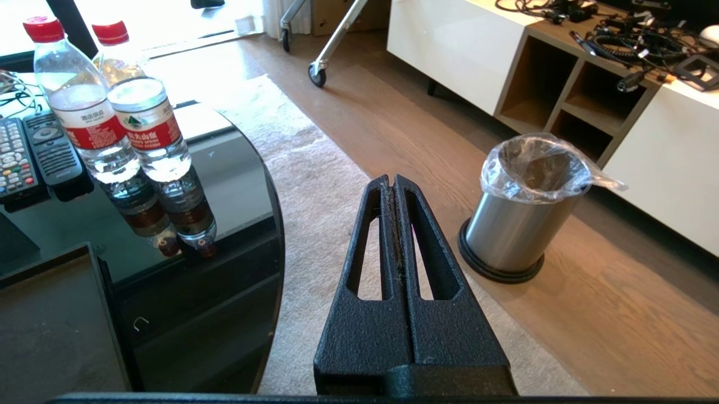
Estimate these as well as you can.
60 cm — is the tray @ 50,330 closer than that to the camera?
Yes.
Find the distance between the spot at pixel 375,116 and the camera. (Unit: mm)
Around 1450 mm.
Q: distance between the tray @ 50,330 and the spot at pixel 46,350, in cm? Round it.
It comes to 2 cm.
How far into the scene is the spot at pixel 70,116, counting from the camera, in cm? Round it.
Close to 44 cm.
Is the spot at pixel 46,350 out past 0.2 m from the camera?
Yes.
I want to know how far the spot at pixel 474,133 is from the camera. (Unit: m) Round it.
1.40 m or so.
